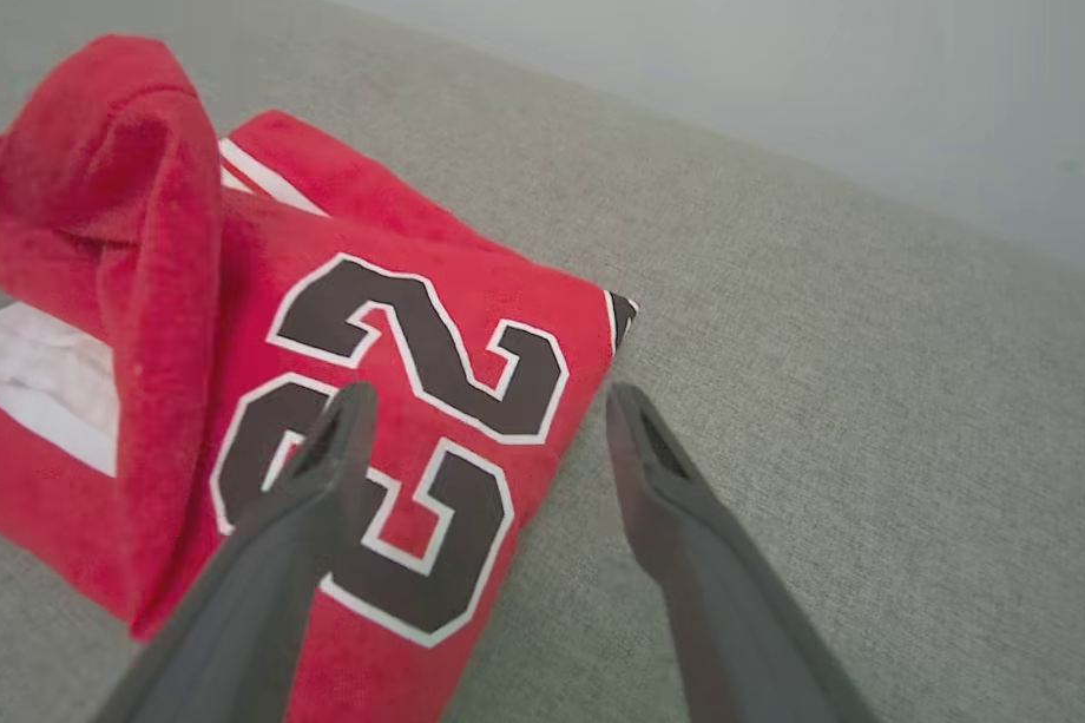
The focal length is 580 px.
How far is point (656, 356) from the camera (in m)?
0.21
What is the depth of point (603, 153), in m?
0.30
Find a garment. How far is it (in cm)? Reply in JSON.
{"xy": [140, 451], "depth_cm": 14.3}
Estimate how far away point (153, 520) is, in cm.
14.2
